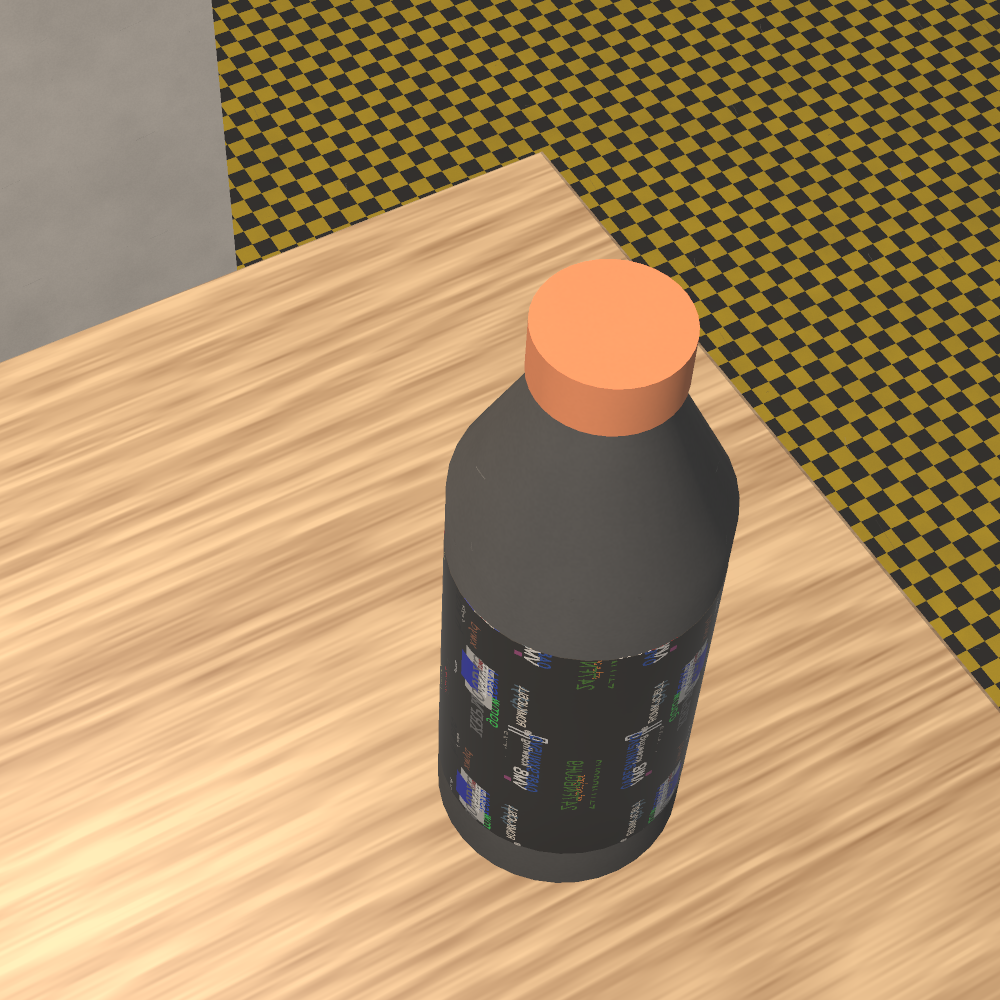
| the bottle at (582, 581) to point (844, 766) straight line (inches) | 5.6 |
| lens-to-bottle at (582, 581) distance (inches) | 15.0 |
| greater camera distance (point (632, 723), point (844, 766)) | point (844, 766) |
